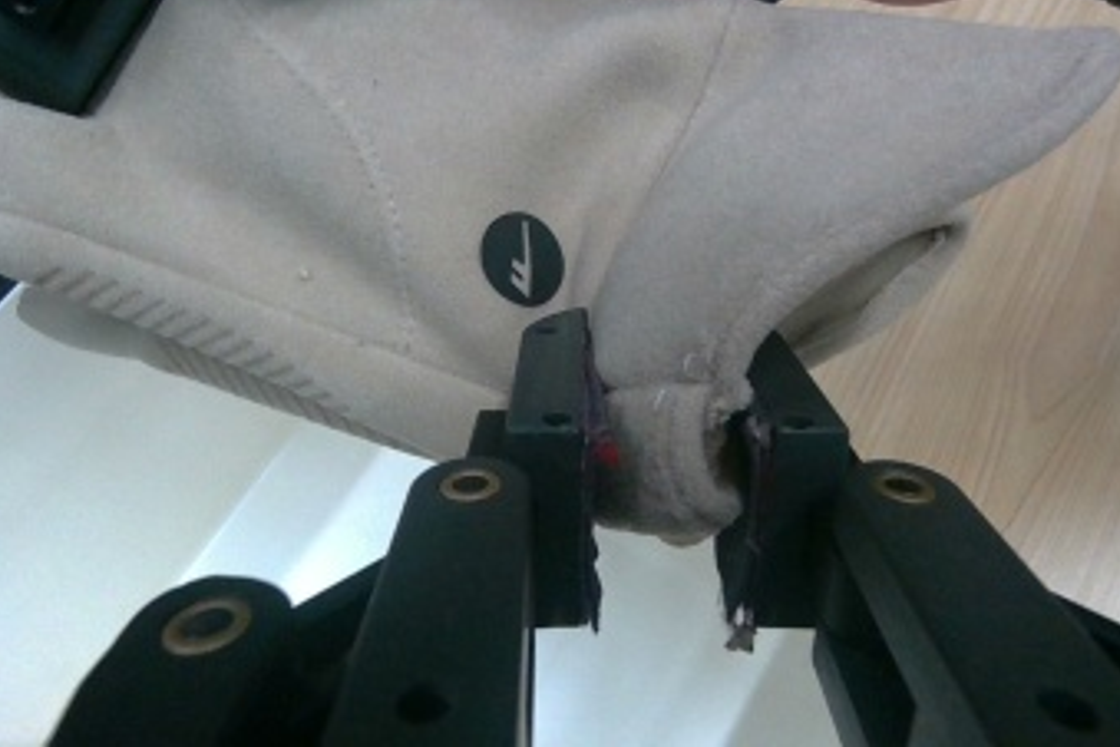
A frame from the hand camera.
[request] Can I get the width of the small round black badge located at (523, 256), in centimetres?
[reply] 1.2 cm, roughly.
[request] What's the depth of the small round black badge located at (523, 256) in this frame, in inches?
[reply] I'd estimate 4.3 in.
